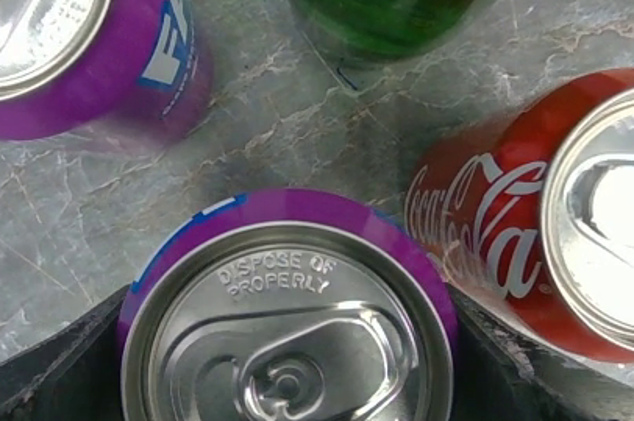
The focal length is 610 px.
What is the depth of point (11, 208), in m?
0.225
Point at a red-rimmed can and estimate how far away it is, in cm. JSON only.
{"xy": [609, 215], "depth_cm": 11.6}
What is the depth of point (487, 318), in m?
0.118
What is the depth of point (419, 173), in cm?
20.6
